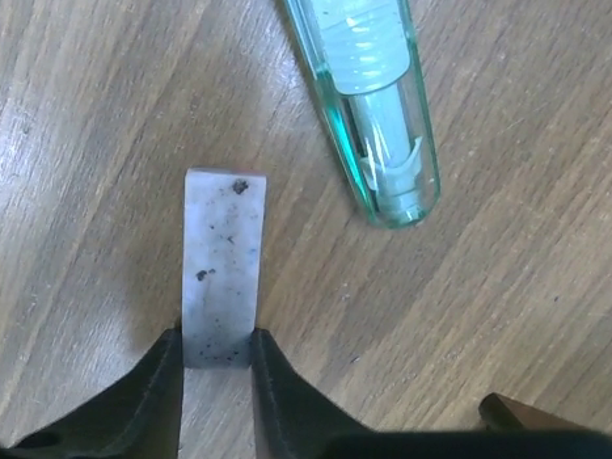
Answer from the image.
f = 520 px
(1) Looking at the white strip, how wide is it (cm)? Round it.
Solution: 2 cm
(2) What is the depth value of the pale green translucent eraser stick (cm)? Round it.
Solution: 11 cm
